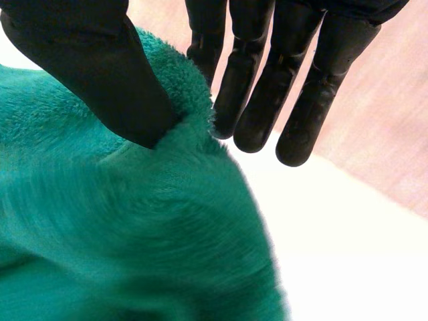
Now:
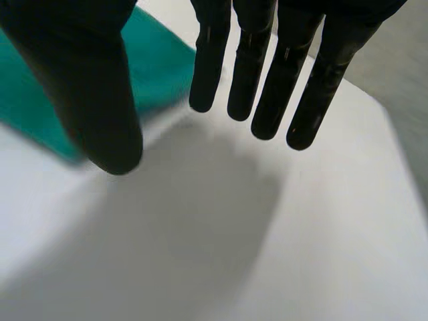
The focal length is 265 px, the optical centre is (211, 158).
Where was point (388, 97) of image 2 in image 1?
out of view
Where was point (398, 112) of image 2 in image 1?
out of view
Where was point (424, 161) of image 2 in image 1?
out of view
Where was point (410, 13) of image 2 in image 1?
out of view
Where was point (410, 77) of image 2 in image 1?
out of view
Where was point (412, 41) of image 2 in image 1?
out of view
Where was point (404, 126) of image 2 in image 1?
out of view
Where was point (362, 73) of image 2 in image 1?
out of view
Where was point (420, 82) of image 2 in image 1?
out of view
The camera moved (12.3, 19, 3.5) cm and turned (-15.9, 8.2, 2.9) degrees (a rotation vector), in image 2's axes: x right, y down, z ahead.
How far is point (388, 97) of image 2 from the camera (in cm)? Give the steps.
Match in image 1: out of view, so can't triangulate
Estimated depth ≈ 57.0 cm
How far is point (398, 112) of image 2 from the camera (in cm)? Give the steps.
Match in image 1: out of view, so can't triangulate
Estimated depth ≈ 57.7 cm
